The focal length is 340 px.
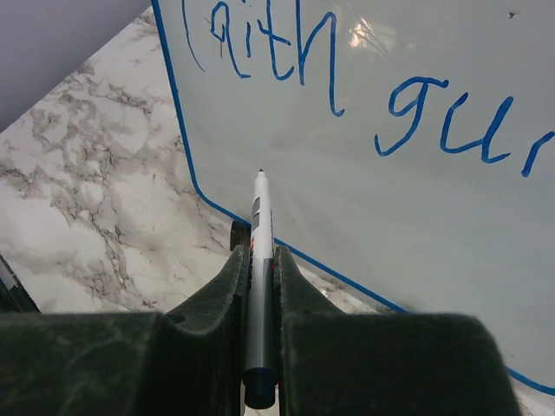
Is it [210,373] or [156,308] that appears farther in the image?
[156,308]

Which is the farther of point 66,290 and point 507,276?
point 66,290

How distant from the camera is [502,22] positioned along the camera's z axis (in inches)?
4.36

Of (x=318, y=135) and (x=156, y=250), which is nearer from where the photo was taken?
(x=318, y=135)

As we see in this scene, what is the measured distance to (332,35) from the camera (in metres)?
0.15

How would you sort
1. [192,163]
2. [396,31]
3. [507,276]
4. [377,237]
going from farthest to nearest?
[192,163] > [377,237] > [507,276] > [396,31]

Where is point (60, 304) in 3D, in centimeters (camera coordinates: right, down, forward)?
(-20.8, 8.9, 31.7)

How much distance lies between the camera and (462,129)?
137mm

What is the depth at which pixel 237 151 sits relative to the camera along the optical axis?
0.24 metres

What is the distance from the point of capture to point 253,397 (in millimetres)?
85

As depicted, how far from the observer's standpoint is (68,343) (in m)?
0.03

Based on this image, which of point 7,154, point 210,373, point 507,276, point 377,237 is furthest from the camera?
point 7,154

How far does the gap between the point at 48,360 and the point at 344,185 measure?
0.576 ft

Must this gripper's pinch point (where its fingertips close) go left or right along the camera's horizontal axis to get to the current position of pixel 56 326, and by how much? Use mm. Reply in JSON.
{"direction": "left", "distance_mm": 17}

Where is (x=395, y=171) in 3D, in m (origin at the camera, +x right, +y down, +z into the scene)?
(0.057, -0.020, 0.168)

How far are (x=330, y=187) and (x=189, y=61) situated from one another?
0.397 feet

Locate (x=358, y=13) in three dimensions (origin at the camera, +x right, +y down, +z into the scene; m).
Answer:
(0.032, -0.080, 0.136)

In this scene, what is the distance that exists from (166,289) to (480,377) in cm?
29.8

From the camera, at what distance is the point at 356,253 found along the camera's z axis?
0.739ft

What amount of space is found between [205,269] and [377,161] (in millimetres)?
189

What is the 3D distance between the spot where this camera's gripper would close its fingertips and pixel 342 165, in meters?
0.07

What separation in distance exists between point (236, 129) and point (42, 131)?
0.36 meters

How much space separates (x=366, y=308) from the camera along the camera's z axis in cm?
25.5

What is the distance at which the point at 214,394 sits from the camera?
0.217 feet

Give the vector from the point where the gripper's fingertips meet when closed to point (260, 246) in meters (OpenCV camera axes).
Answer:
(-0.002, -0.005, -0.011)

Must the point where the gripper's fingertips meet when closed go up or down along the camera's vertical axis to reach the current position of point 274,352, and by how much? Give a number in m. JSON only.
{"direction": "down", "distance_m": 0.020}

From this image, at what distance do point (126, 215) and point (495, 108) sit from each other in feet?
1.08
